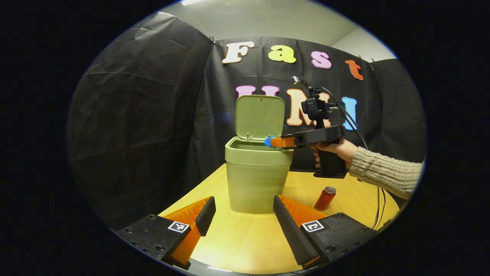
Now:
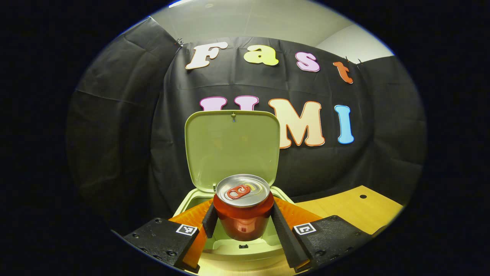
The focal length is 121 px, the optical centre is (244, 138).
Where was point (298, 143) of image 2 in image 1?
[308, 123]
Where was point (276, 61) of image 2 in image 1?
[294, 59]
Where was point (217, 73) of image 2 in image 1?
[247, 67]
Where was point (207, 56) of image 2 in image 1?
[239, 53]
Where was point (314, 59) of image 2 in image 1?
[327, 58]
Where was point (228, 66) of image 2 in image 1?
[256, 62]
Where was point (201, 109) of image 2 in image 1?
[237, 93]
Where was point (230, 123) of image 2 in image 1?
[258, 103]
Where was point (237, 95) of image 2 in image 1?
[264, 85]
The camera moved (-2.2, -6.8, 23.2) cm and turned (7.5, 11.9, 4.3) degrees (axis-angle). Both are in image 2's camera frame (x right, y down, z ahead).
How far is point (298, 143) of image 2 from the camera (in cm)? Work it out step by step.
Match in image 1: (308, 123)
Lens distortion: too large to triangulate
Estimated depth ≈ 60.7 cm
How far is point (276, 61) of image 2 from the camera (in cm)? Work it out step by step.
Match in image 1: (294, 59)
Lens distortion: too large to triangulate
Estimated depth ≈ 60.1 cm
